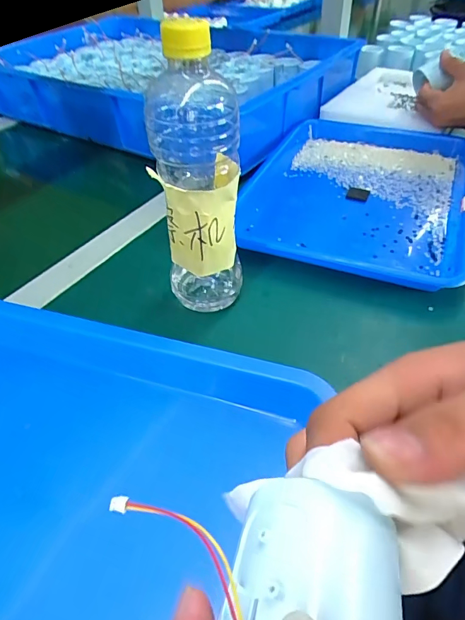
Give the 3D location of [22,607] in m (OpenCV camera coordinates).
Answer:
(-0.123, 0.174, 0.249)

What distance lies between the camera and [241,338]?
373mm

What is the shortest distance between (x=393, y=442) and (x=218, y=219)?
8.94 inches

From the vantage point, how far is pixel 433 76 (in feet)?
2.052

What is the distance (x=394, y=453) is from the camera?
5.15 inches

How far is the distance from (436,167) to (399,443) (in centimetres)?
54.9

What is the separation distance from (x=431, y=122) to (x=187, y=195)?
46.3 centimetres

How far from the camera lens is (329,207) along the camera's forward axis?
50.8 cm

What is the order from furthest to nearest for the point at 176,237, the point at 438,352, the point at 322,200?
the point at 322,200, the point at 176,237, the point at 438,352

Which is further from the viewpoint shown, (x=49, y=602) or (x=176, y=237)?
(x=176, y=237)

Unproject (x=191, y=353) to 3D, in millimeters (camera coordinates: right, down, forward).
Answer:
(-30, 32, 312)

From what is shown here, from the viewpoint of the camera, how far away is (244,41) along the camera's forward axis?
76.1cm

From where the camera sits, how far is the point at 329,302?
400mm

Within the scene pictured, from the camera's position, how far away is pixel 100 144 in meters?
0.662

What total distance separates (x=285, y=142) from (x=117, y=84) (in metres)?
0.305

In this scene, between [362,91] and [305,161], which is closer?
[305,161]

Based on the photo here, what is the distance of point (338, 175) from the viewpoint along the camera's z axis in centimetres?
55.8

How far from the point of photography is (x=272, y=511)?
0.130 m

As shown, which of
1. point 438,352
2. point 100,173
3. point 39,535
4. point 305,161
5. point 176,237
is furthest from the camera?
point 100,173

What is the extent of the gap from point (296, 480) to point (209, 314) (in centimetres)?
26.3

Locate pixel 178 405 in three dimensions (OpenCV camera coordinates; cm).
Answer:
(-4.1, 7.2, 32.0)

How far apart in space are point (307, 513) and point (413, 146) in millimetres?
606

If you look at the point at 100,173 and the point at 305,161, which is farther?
the point at 100,173
